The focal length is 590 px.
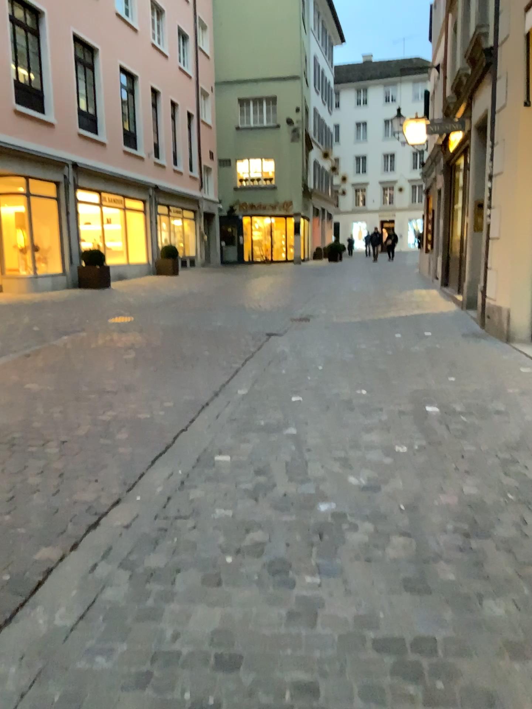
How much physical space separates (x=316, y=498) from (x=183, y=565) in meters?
0.78

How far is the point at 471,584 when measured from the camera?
2.10 m

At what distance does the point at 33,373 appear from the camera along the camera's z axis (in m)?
4.74

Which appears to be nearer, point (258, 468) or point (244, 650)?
point (244, 650)

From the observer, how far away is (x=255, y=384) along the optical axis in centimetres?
470

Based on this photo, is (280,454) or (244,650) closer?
(244,650)

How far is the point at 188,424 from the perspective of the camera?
3.96 metres

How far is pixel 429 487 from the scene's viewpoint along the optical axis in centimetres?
291

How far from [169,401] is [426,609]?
273 centimetres

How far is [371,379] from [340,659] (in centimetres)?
310

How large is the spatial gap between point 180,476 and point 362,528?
3.51 ft

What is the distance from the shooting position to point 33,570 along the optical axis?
2289 millimetres

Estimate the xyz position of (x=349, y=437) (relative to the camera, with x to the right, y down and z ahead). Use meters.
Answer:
(0.52, 0.56, 3.63)

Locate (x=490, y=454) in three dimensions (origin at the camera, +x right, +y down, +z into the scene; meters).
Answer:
(1.26, 0.60, 3.29)

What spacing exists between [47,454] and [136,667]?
1911mm

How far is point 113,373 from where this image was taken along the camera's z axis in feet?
15.9

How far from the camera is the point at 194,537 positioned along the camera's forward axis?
2512mm

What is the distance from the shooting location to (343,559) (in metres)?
2.29

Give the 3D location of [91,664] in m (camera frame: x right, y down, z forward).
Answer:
(-0.52, 0.96, 1.77)

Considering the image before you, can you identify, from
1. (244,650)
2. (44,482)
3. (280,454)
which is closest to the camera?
(244,650)

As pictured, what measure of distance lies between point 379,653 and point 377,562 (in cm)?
52

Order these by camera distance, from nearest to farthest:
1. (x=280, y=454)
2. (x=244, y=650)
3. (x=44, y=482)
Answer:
(x=244, y=650) < (x=44, y=482) < (x=280, y=454)
